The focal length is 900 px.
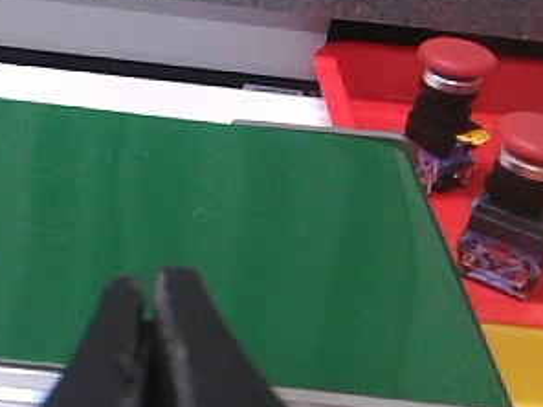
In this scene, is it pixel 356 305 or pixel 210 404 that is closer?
pixel 210 404

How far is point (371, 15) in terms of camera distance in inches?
21.06

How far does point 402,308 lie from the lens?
305 mm

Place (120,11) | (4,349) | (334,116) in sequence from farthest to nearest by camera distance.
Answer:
(120,11)
(334,116)
(4,349)

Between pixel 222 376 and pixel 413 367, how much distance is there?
203 mm

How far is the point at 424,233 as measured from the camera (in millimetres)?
343

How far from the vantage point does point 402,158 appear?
384mm

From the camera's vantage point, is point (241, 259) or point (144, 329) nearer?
point (144, 329)

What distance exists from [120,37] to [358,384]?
34.0 centimetres

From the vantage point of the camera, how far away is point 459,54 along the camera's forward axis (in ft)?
1.508

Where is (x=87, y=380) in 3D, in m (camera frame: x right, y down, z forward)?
(-0.017, 0.017, 0.087)

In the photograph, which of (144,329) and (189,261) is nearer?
(144,329)

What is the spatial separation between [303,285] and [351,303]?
16mm

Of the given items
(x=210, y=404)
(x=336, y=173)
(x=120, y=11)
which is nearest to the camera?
(x=210, y=404)

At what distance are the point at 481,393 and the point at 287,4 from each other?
304mm

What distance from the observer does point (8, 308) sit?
26.9cm

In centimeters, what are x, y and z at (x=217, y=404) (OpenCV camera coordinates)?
(-0.5, 1.8, 8.4)

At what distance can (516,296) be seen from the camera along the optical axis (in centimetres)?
42.9

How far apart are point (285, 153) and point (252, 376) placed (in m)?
0.285

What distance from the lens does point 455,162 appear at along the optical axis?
485mm

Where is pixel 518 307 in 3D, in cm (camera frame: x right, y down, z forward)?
(10.6, 4.4, 42.5)

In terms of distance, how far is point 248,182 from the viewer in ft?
1.145

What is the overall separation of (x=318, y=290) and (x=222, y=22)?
28.4 centimetres
